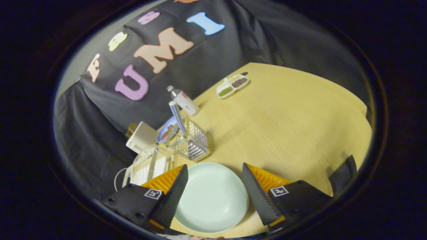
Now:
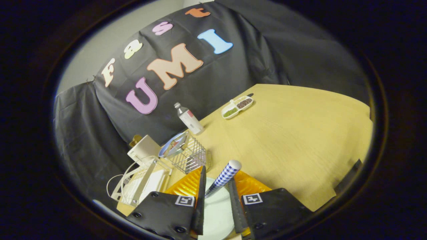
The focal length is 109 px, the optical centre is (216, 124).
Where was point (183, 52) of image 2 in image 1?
[172, 36]
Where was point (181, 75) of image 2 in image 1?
[171, 57]
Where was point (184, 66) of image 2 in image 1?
[173, 49]
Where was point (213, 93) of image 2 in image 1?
[205, 72]
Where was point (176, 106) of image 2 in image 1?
[169, 89]
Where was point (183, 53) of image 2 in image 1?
[171, 36]
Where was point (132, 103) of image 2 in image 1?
[122, 91]
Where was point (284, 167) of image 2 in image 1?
[283, 149]
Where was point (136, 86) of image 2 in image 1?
[124, 74]
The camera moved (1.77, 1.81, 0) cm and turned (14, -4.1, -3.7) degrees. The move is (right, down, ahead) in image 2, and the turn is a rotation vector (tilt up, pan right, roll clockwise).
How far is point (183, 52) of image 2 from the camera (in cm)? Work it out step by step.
Same point in image 1: (172, 36)
Lens distortion: too large to triangulate
Depth by eye ≈ 63.3 cm
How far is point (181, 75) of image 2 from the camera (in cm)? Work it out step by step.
Same point in image 1: (171, 57)
Lens distortion: too large to triangulate
Depth by eye ≈ 72.0 cm
